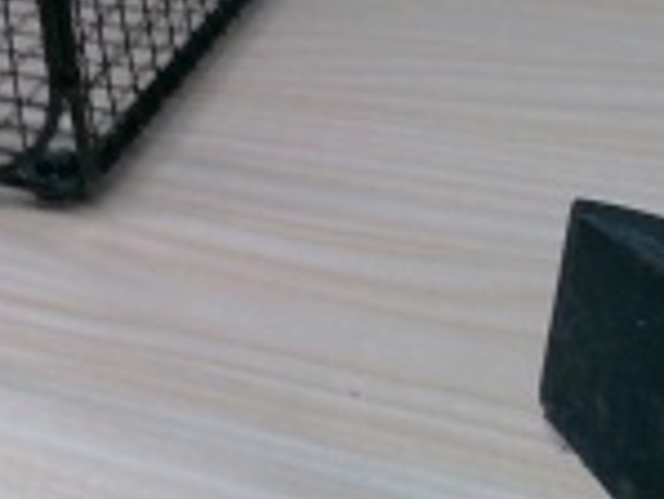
In this picture, how far from the camera is the spot at (171, 287)? 20.8 cm.
Of the spot at (416, 153) and the spot at (367, 42), which sits deeper in the scene? The spot at (367, 42).
Which sits in front relative to the camera, the spot at (479, 309) or the spot at (612, 64)? The spot at (479, 309).
How far is the spot at (189, 372) from where the picture was taken? 18.8 cm.
From the camera, how far is the spot at (447, 465)? 17.6 cm.
